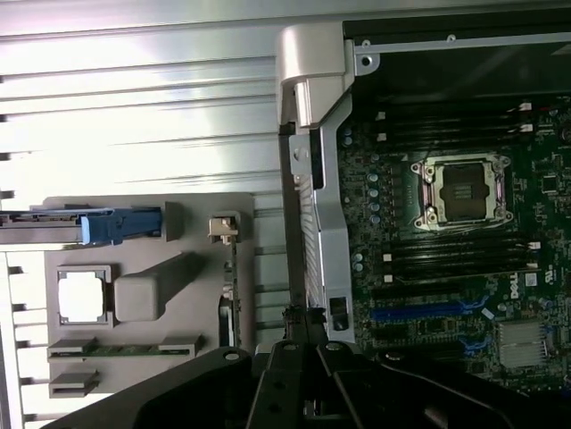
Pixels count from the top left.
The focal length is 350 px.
<question>How much is the distance from the gpu located at x=234, y=296 to the point at x=269, y=122? [m] Reply in plain English.</question>
<answer>Best guess: 0.18 metres.</answer>
<question>Is the gpu located at x=234, y=296 more than 0.2 metres from where the picture was taken? Yes or no?</question>
<answer>yes</answer>
<question>closer to camera: the point at x=513, y=265 or the point at x=427, y=53? Reply in plain English.</question>
<answer>It's the point at x=427, y=53.</answer>
<question>Estimate the distance between the camera and the point at x=537, y=130. [m] Reply in plain English.</question>
<answer>I'd say 0.35 metres.</answer>
<question>What's the length of the vector from the point at x=177, y=46 to the point at x=537, y=130? [m] Reply in plain English.</question>
<answer>roughly 0.38 metres</answer>
<question>Distance of the point at x=177, y=46 from the lens? [m] Reply in plain English.</question>
<answer>Its depth is about 0.36 metres.</answer>
